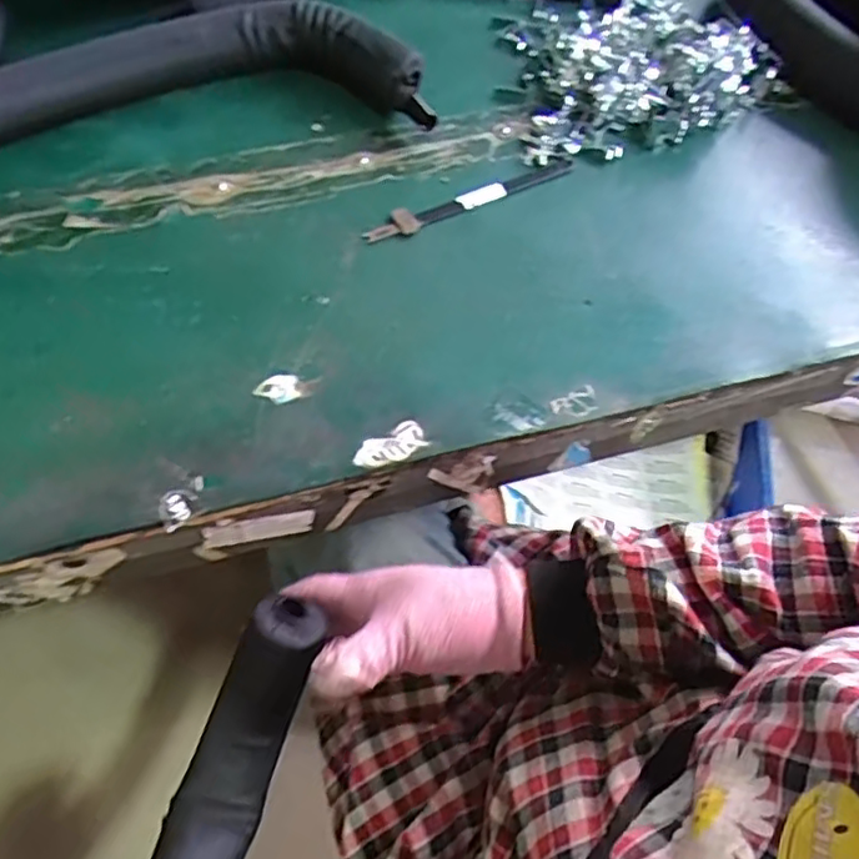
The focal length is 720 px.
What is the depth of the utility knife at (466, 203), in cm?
53.7
